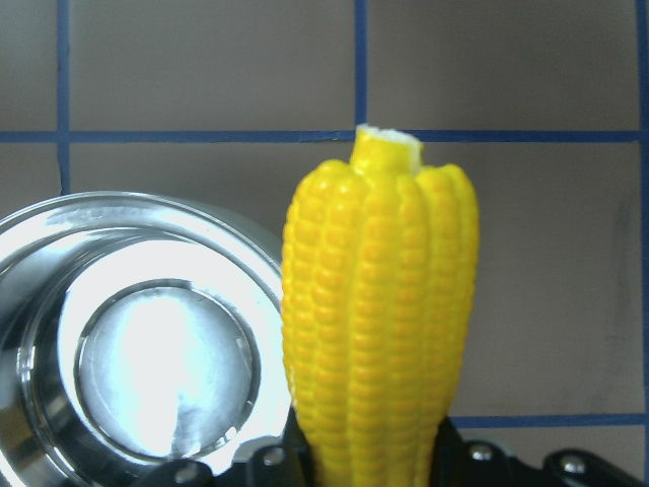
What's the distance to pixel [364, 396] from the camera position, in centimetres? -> 11 centimetres
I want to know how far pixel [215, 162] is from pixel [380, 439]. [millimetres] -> 312 millimetres
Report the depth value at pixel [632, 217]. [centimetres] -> 39 centimetres
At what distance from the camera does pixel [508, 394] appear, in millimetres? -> 392 millimetres
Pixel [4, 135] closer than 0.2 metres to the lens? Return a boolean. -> false
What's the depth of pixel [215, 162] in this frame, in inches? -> 15 inches
